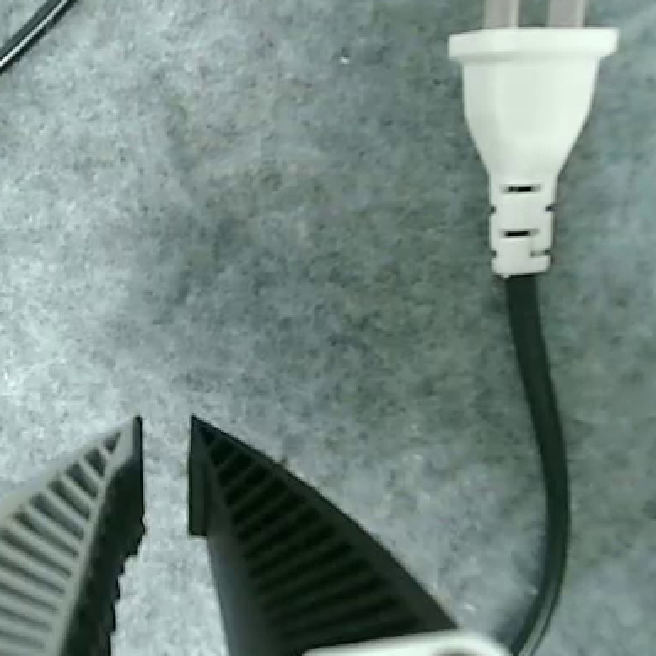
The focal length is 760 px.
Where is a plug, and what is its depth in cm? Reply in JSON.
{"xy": [528, 76], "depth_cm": 11.6}
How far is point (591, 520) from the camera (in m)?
0.13
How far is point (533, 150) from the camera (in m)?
0.12
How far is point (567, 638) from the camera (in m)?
0.13
